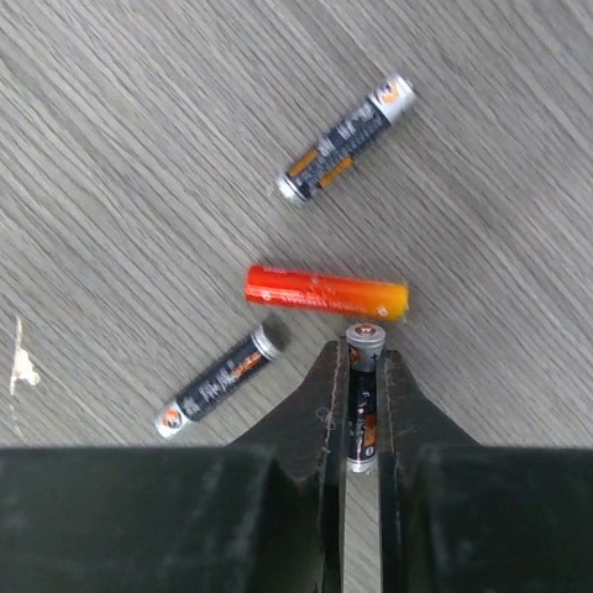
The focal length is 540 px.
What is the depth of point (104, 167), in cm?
14.6
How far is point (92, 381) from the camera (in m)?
0.156
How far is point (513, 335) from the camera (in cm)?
15.0
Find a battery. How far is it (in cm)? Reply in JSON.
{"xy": [330, 157], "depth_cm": 13.4}
